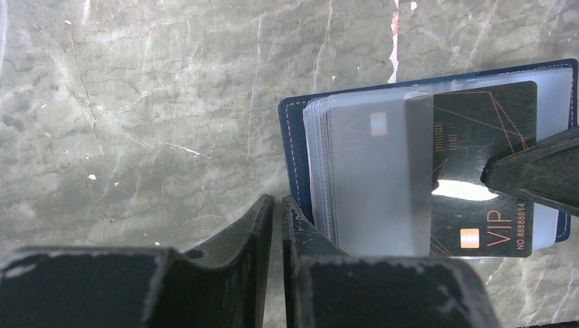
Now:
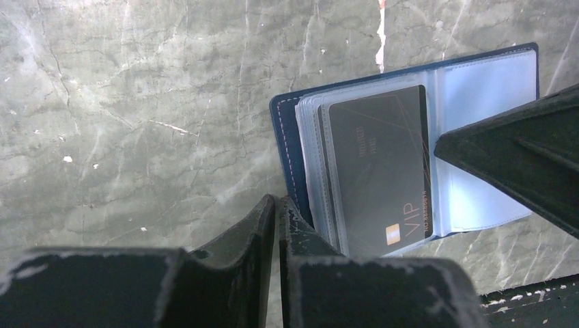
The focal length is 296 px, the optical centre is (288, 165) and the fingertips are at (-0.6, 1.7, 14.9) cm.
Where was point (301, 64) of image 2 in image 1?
[311, 90]
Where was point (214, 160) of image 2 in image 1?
[224, 181]
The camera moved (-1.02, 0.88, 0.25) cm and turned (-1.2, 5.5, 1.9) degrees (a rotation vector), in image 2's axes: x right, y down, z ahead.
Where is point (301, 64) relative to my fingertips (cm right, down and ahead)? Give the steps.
Match in image 1: (311, 90)
Lens distortion: small
Corrected for the turn = (311, 90) rotated by (1.2, -5.5, -1.9) degrees = (280, 83)
Disparity in x = 280 − 301 = -21 px
Pixels from centre = 280 − 288 = -8 px
Depth = (focal length × move right − pixels from centre × move ahead) ÷ disparity = (296 × (-1.02) − (-8) × 0.25) ÷ (-21) = (-301.92 − (-2)) ÷ (-21) = -299.92 ÷ (-21) = 14.3 cm
Right of the camera = (x − centre x) × depth ÷ focal length = (301 − 288) × 14.3 ÷ 296 = 0.6 cm
Down from the camera = (y − centre y) × depth ÷ focal length = (64 − 165) × 14.3 ÷ 296 = -4.9 cm
From the fingertips = (right, down, depth) − fingertips = (0.6, -4.9, 14.3) − (-0.6, 1.7, 14.9) = (1.2, -6.6, -0.6) cm
Would the fingertips close on that exact spot? no
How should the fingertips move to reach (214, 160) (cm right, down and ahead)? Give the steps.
Match in image 1: (224, 181)
Lens distortion: small
Corrected for the turn = (224, 181) rotated by (1.2, -5.5, -1.9) degrees = (194, 178)
Disparity in x = 194 − 214 = -20 px
Pixels from centre = 194 − 288 = -94 px
Depth = (focal length × move right − pixels from centre × move ahead) ÷ disparity = (296 × (-1.02) − (-94) × 0.25) ÷ (-20) = (-301.92 − (-23.5)) ÷ (-20) = -278.42 ÷ (-20) = 13.9 cm
Right of the camera = (x − centre x) × depth ÷ focal length = (214 − 288) × 13.9 ÷ 296 = -3.5 cm
Down from the camera = (y − centre y) × depth ÷ focal length = (160 − 165) × 13.9 ÷ 296 = -0.2 cm
From the fingertips = (right, down, depth) − fingertips = (-3.5, -0.2, 13.9) − (-0.6, 1.7, 14.9) = (-2.9, -1.9, -1.0) cm
Would the fingertips close on that exact spot? no
